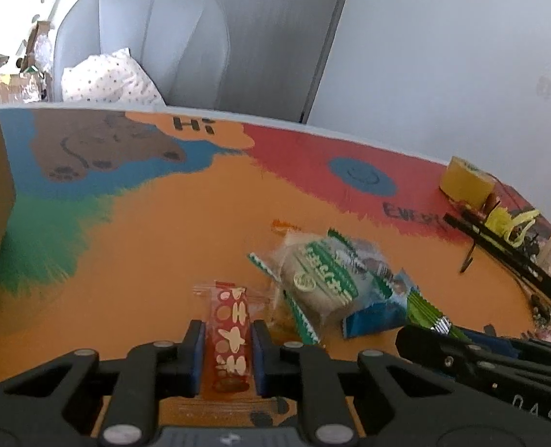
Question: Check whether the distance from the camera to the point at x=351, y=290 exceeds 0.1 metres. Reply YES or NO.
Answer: YES

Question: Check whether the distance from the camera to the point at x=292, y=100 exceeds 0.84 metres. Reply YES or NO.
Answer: YES

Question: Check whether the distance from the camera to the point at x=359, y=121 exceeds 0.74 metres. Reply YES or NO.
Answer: YES

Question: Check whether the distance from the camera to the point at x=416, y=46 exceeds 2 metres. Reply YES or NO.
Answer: NO

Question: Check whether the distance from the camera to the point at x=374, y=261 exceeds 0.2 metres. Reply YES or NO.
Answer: YES

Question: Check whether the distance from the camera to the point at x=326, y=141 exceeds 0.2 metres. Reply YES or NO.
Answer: YES

